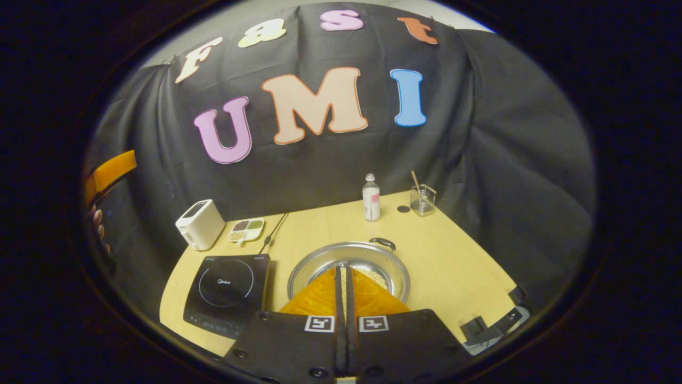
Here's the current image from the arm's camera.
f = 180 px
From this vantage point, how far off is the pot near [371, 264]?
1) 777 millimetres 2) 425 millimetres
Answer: 2
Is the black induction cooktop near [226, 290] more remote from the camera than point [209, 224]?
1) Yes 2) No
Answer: 2
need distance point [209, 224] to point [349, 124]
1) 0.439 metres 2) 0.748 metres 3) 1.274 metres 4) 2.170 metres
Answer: 2
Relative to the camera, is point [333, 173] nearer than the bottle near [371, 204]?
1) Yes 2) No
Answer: 2
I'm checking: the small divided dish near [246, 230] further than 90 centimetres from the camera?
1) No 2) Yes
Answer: 1
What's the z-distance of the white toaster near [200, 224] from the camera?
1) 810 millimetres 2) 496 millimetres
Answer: 2
